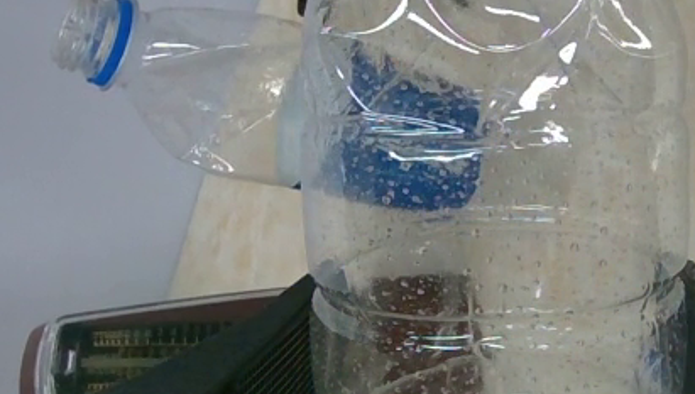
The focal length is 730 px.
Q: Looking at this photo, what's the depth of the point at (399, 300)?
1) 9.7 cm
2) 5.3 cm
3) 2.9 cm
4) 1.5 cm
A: 1)
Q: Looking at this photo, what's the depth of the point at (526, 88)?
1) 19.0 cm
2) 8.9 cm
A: 2)
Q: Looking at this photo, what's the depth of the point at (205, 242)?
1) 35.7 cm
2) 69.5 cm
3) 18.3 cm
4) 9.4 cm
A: 2)
